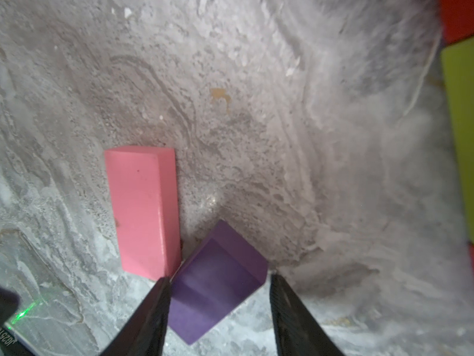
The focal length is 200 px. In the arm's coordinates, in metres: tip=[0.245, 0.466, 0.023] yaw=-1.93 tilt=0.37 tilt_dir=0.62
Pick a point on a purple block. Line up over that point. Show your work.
Purple block: pixel (216, 277)
Where the gripper would land: (223, 289)
Gap right in the image ≈ 0.000 m
Gap up in the image ≈ 0.013 m
Image right, in the arm's axes = (cos(yaw), sin(yaw)) = (cos(-1.93), sin(-1.93)) = (-0.352, -0.936)
Image up, in the arm's axes = (-sin(yaw), cos(yaw)) = (0.936, -0.352)
Move = gap right × image right + gap up × image up = 0.000 × (-0.352, -0.936) + 0.013 × (0.936, -0.352) = (0.012, -0.005) m
Target = tip + move = (0.245, 0.466) + (0.012, -0.005) = (0.257, 0.461) m
Length of the move = √(0.012² + (-0.005)²) = 0.013 m
Lined up before moving (within 0.02 m)? 0.013 < 0.02, so yes
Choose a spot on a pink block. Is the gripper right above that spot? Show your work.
Pink block: pixel (143, 209)
Where the gripper would land: (223, 289)
Gap right in the image ≈ -0.033 m
Gap up in the image ≈ 0.038 m
Image right, in the arm's axes = (cos(yaw), sin(yaw)) = (cos(-1.93), sin(-1.93)) = (-0.352, -0.936)
Image up, in the arm's axes = (-sin(yaw), cos(yaw)) = (0.936, -0.352)
Move = gap right × image right + gap up × image up = -0.033 × (-0.352, -0.936) + 0.038 × (0.936, -0.352) = (0.047, 0.018) m
Target = tip + move = (0.245, 0.466) + (0.047, 0.018) = (0.292, 0.484) m
Length of the move = √(0.047² + 0.018²) = 0.050 m
Lined up (within 0.02 m)? 0.050 ≥ 0.02, so no
